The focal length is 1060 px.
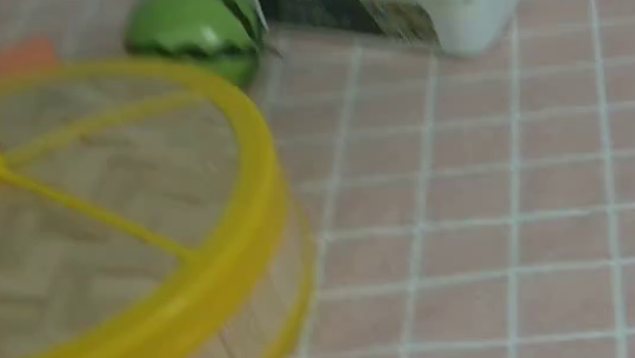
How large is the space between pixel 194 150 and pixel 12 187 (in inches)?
3.01

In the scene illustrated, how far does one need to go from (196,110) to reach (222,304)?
0.109 m

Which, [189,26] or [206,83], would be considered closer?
[206,83]

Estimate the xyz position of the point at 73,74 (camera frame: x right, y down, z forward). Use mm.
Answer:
(-116, -49, 552)

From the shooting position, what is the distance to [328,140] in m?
0.607

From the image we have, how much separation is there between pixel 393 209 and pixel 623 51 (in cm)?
16.8

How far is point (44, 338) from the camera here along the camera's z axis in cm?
42.9

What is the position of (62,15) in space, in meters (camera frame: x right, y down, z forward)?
(-0.173, -0.112, 0.797)

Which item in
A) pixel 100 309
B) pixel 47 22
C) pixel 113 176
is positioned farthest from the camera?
pixel 47 22

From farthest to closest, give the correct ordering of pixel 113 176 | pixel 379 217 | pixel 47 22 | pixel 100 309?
pixel 47 22
pixel 379 217
pixel 113 176
pixel 100 309

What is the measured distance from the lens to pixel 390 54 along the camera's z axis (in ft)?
2.142

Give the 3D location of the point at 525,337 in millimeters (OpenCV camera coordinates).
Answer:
(92, 71, 468)

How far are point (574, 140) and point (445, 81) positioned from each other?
9.8cm

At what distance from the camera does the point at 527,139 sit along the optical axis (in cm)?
56.4

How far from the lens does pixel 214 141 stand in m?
0.495

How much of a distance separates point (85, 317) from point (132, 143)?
0.098 m

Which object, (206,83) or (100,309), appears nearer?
(100,309)

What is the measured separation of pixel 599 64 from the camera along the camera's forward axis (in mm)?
595

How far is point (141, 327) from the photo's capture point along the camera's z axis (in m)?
0.424

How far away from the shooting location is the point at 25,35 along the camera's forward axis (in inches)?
31.03

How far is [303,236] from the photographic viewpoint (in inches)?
20.67

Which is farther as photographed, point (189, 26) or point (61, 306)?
point (189, 26)

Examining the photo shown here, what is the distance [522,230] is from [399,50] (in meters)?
0.179
